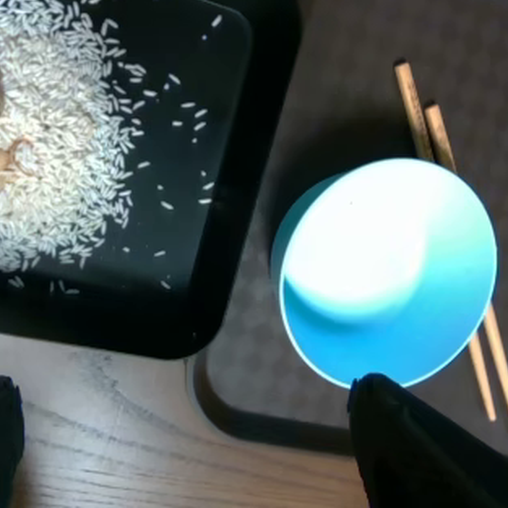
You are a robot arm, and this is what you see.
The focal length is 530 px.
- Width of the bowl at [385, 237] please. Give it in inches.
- 4.5 in.
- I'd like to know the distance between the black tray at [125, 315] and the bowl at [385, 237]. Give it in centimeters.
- 15.5 cm.
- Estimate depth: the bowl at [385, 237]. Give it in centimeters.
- 30.5 cm.
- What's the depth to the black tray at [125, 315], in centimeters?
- 28.5 cm.
